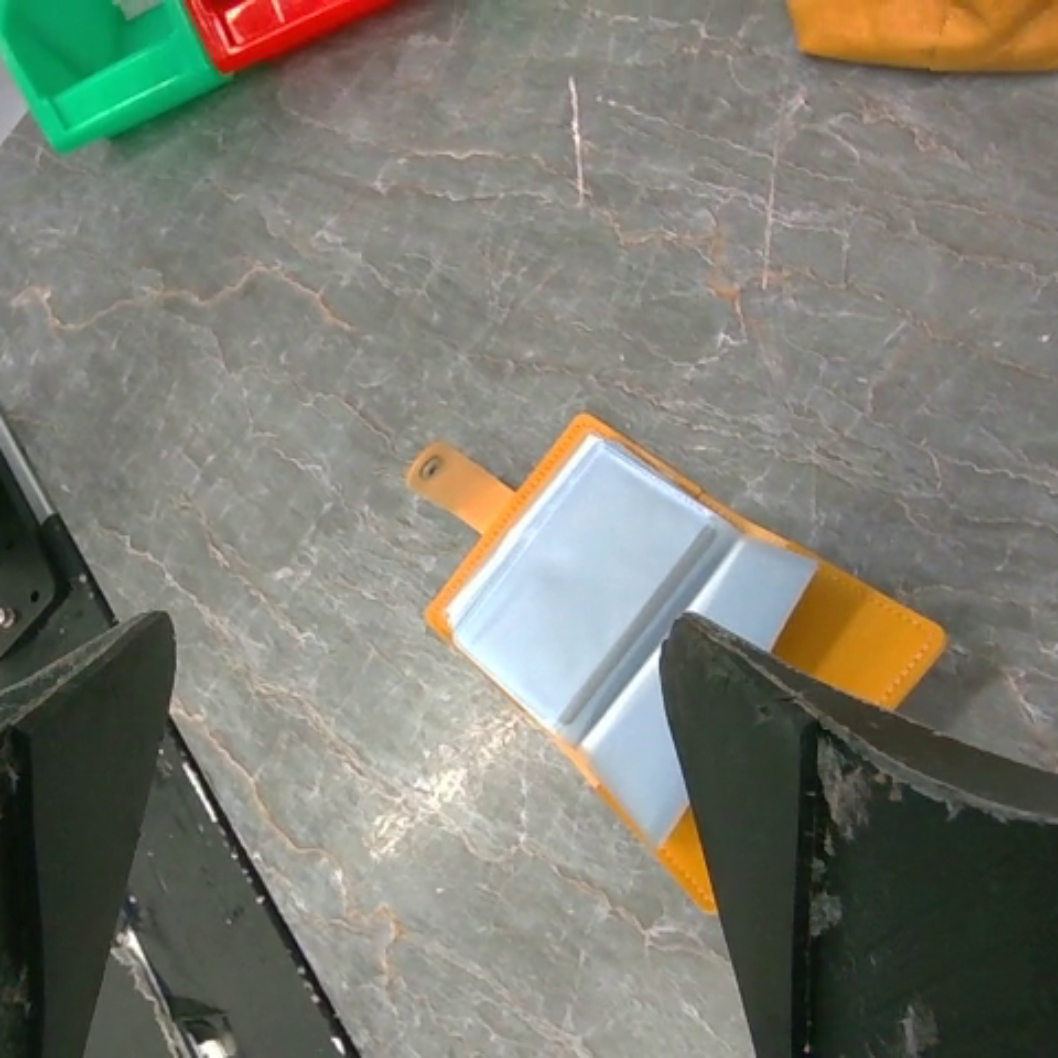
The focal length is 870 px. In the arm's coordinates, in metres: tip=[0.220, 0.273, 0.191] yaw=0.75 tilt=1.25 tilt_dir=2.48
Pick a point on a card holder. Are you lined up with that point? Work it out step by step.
Card holder: at (609, 545)
Where the gripper would land if lowered vertically: (628, 722)
Error right in the image ≈ -0.002 m
Error up in the image ≈ 0.062 m
Image right, in the arm's axes = (cos(yaw), sin(yaw)) = (cos(0.75), sin(0.75)) = (0.732, 0.682)
Image up, in the arm's axes = (-sin(yaw), cos(yaw)) = (-0.682, 0.732)
Move = error right · image right + error up · image up = -0.002 · (0.732, 0.682) + 0.062 · (-0.682, 0.732) = (-0.044, 0.044) m
Target = tip + move = (0.220, 0.273) + (-0.044, 0.044) = (0.176, 0.317) m
Length of the move = √((-0.044)² + 0.044²) = 0.062 m
Lined up (within 0.02 m)? 0.062 ≥ 0.02, so no
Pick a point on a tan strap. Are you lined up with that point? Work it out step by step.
Tan strap: at (446, 479)
Where the gripper would land if lowered vertically: (628, 722)
Error right in the image ≈ -0.069 m
Error up in the image ≈ 0.104 m
Image right, in the arm's axes = (cos(yaw), sin(yaw)) = (cos(0.75), sin(0.75)) = (0.732, 0.682)
Image up, in the arm's axes = (-sin(yaw), cos(yaw)) = (-0.682, 0.732)
Move = error right · image right + error up · image up = -0.069 · (0.732, 0.682) + 0.104 · (-0.682, 0.732) = (-0.121, 0.029) m
Target = tip + move = (0.220, 0.273) + (-0.121, 0.029) = (0.099, 0.302) m
Length of the move = √((-0.121)² + 0.029²) = 0.124 m
Lined up (within 0.02 m)? 0.124 ≥ 0.02, so no
